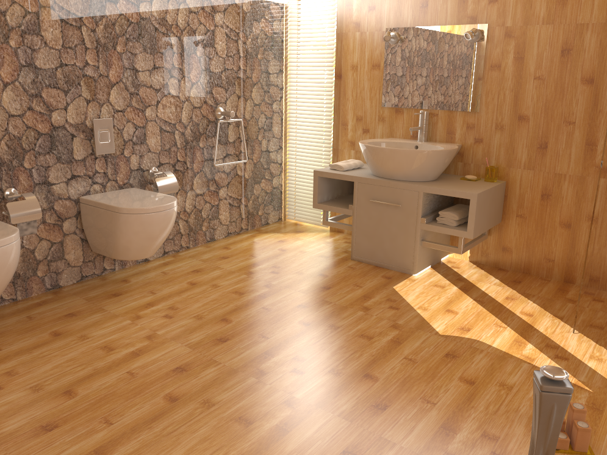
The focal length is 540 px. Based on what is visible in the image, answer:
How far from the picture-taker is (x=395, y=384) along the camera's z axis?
85.5 inches

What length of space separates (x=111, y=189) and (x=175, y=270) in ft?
2.05

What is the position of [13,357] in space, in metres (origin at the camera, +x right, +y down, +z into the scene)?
(-1.25, 0.56, 2.32)

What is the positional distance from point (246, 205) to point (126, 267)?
3.65 feet

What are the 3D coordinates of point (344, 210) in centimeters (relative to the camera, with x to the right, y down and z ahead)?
(28, -11, 359)

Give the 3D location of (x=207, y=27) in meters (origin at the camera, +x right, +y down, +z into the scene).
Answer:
(-0.63, -1.31, 3.54)

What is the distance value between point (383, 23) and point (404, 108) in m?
0.60

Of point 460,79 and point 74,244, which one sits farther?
point 460,79

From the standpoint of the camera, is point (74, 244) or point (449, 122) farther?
point (449, 122)

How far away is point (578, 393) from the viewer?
7.01ft

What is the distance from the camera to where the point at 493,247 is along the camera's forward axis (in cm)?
354

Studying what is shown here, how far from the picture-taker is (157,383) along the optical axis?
214 centimetres

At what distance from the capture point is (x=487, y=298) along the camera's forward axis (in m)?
3.04

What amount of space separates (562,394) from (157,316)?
197 centimetres

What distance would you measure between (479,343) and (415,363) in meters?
0.38

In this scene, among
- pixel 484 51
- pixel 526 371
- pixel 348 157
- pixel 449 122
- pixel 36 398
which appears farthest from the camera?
pixel 348 157

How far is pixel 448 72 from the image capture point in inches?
137

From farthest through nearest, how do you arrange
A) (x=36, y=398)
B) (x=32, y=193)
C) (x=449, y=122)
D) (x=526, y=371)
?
(x=449, y=122), (x=32, y=193), (x=526, y=371), (x=36, y=398)

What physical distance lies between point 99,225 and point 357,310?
1477mm

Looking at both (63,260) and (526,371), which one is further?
(63,260)

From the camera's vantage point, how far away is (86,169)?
9.98 ft

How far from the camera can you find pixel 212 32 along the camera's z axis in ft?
11.8

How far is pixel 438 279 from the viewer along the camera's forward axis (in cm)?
332
